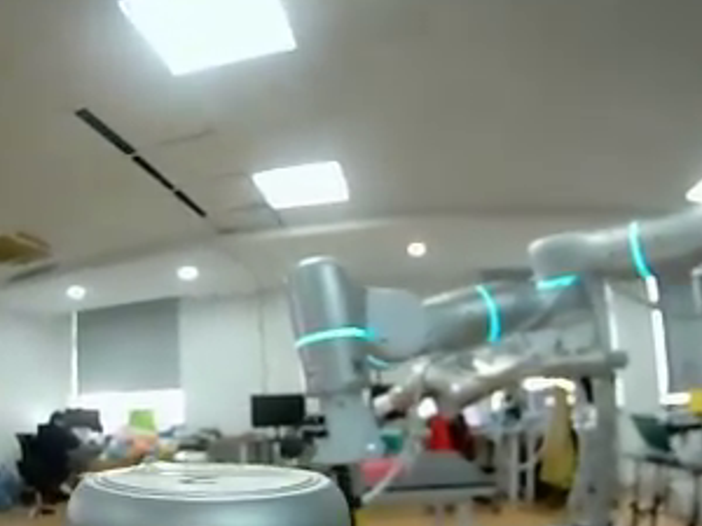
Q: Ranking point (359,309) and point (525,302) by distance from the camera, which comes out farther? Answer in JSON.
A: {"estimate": "point (525,302)"}
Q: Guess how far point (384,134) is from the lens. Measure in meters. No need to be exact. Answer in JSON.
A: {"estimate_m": 3.1}
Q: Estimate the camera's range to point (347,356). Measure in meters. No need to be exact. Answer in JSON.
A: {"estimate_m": 0.7}
